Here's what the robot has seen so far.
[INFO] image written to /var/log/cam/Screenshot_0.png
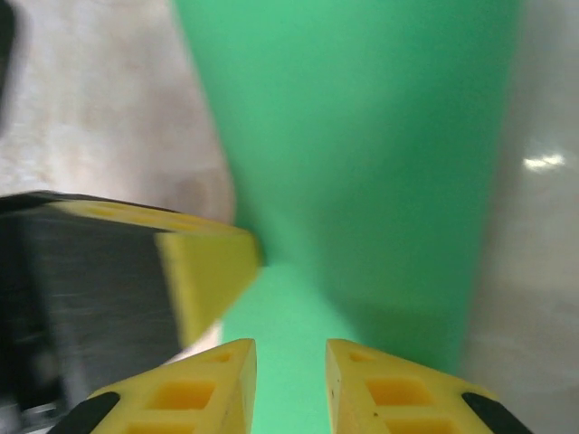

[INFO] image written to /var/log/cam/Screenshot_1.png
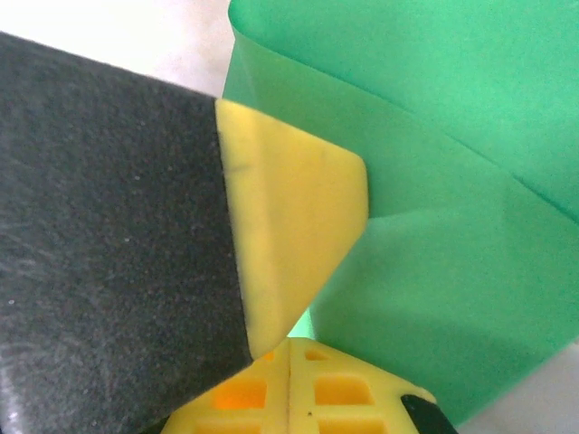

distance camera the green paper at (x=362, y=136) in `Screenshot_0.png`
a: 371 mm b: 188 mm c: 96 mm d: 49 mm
c
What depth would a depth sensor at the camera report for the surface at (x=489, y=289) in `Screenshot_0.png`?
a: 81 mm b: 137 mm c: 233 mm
a
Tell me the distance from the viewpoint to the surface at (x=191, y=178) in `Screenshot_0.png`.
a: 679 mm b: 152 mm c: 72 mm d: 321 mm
b
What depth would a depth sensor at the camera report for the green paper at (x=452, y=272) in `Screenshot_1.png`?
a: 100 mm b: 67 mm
b
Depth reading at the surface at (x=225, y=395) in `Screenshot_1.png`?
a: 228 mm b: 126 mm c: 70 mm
c
